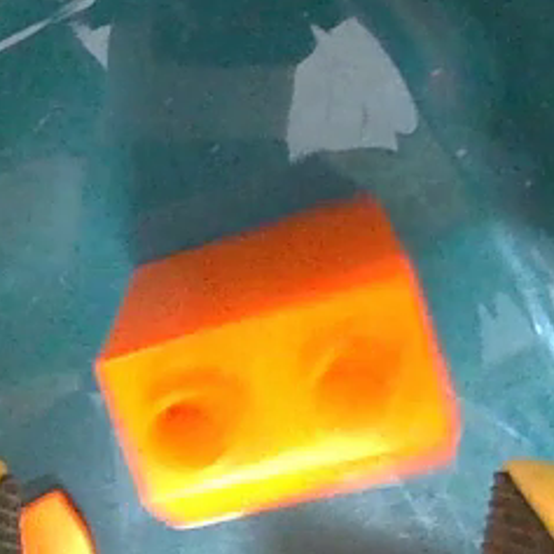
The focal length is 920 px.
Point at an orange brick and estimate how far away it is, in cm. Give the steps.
Location: (269, 370)
Edge pixels: (115, 422), (428, 319)
Size in the image = √((428 - 115)² + (422 - 319)²) = 330 px
Physical size ≈ 3.2 cm
Distance from the camera = focal length × physical size / size in the image = 920 × 3.2 / 330 = 8.9 cm
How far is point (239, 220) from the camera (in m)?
0.116
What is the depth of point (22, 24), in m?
0.106
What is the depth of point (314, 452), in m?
0.088
